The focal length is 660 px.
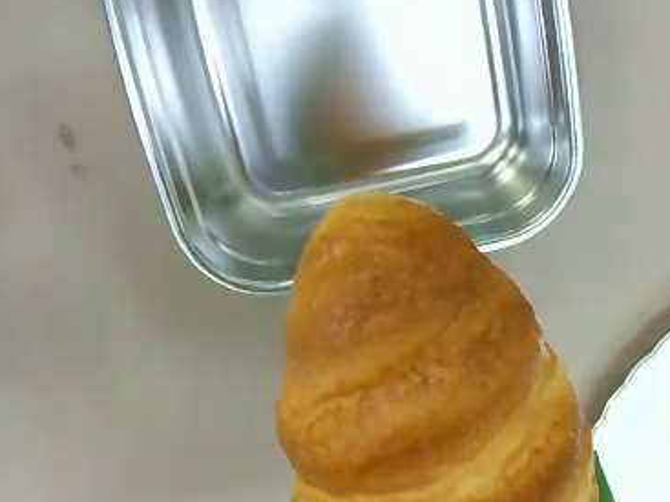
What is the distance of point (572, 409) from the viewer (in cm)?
10.4

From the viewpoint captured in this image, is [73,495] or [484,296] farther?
[73,495]

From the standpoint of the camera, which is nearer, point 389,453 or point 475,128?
point 389,453

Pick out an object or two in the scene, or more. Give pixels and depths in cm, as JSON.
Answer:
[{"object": "container", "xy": [333, 57], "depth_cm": 23.2}, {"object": "bread", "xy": [435, 449], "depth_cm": 9.3}]

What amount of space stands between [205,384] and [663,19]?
9.65 inches

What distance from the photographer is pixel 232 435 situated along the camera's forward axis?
11.72 inches

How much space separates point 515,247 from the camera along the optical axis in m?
0.263

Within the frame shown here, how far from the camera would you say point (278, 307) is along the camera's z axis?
0.894ft

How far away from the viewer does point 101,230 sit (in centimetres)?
25.9

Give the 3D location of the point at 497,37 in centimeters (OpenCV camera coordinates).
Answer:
(5.7, -7.8, 22.7)

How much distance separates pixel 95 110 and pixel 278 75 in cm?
7.1

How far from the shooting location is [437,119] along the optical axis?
0.240 meters

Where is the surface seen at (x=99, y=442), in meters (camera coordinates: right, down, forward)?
(-0.116, 0.090, 0.300)

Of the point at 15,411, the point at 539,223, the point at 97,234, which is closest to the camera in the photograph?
the point at 539,223

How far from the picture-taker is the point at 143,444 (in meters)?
0.300

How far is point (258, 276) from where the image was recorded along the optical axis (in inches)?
8.27

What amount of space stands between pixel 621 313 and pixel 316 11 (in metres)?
0.181

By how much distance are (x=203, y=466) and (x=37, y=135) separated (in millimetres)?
170
